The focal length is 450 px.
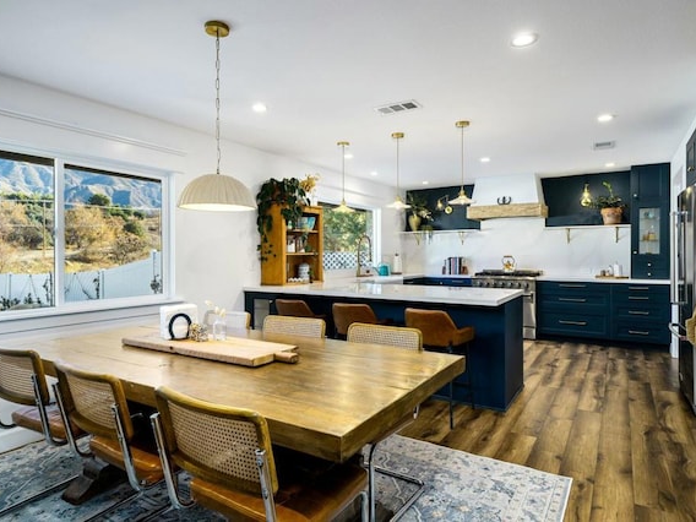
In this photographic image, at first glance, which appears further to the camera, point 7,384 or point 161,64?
point 161,64

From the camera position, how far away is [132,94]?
10.7ft

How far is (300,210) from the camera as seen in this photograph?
4969 millimetres

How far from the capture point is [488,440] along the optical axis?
9.67 feet

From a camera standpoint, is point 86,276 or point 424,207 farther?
point 424,207

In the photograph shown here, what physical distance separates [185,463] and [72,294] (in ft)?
8.24

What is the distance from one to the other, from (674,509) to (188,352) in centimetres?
248

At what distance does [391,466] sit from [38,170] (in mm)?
3142

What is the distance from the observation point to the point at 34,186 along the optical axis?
3193 millimetres

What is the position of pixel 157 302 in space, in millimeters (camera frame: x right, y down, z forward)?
(-1639, 353, 3855)

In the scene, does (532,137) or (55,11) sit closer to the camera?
(55,11)

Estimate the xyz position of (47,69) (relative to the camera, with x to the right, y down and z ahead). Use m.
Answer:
(-1.90, -1.21, 2.84)

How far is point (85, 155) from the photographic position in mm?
3360

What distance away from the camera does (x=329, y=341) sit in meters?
2.55

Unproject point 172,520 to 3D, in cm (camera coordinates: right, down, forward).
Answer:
(-83, 123, 213)

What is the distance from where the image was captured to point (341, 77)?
297 cm

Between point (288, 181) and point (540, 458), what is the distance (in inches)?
137

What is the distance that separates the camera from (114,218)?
3.71 meters

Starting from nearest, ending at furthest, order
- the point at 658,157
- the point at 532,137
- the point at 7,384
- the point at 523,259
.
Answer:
the point at 7,384
the point at 532,137
the point at 658,157
the point at 523,259

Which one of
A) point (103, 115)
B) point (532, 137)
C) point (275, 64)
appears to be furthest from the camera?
point (532, 137)

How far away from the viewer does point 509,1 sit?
206cm

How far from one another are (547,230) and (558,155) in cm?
185

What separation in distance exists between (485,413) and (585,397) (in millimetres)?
1016
